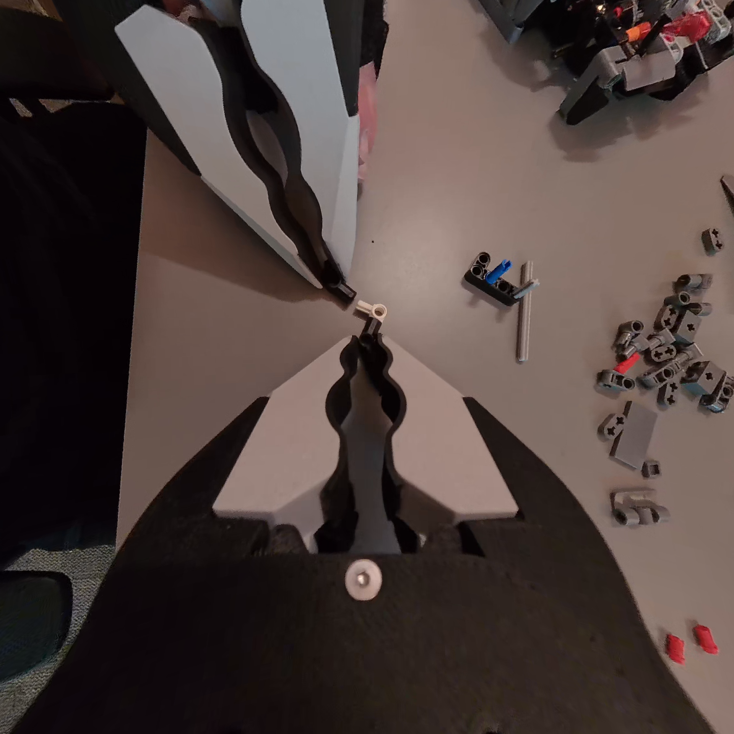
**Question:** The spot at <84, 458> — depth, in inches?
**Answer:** 8.7 in

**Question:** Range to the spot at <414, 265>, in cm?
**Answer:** 16.7 cm

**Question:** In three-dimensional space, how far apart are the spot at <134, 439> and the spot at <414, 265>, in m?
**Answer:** 0.160 m

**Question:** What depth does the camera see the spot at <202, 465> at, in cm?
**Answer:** 7.3 cm

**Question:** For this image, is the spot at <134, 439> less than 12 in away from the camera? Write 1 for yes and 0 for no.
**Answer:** 1

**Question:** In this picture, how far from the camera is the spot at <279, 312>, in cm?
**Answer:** 15.6 cm

